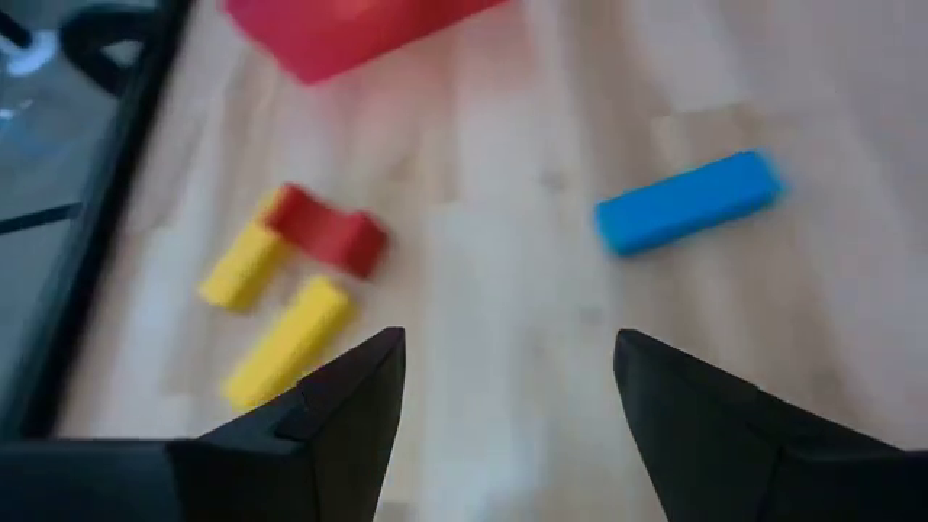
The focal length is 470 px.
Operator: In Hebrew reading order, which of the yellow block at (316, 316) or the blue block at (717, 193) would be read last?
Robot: the yellow block
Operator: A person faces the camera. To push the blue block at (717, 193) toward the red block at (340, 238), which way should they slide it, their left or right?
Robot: right
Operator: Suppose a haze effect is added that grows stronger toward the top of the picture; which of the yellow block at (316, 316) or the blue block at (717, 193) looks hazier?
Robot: the blue block
